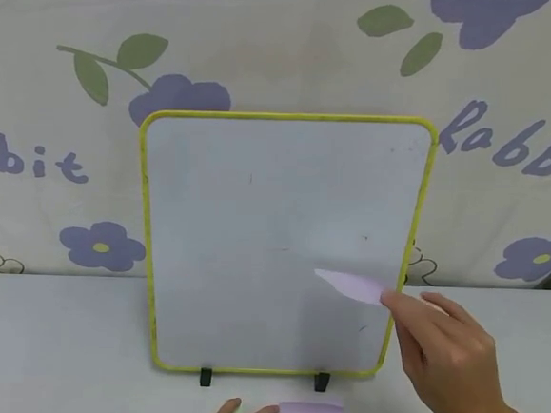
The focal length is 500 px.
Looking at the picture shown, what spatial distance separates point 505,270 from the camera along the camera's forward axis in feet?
2.459

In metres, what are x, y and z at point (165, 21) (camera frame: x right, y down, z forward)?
(-0.096, -0.176, 0.432)

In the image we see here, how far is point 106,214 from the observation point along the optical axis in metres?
0.622

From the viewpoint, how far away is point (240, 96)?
0.488 meters

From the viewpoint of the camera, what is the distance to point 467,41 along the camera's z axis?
47.6 centimetres

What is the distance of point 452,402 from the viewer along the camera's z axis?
410 millimetres

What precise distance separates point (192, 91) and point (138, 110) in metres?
0.065

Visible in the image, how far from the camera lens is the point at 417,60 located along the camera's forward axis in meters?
0.483

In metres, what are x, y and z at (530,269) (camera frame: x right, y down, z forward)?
(0.360, 0.100, 0.742)

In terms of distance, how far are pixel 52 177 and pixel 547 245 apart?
0.653 m

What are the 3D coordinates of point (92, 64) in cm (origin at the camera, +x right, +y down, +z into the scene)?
(-17.3, -14.8, 46.2)

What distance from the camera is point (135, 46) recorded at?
1.469ft

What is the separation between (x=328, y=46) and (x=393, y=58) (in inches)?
2.42

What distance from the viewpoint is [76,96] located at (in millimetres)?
488

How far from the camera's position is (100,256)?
688 mm
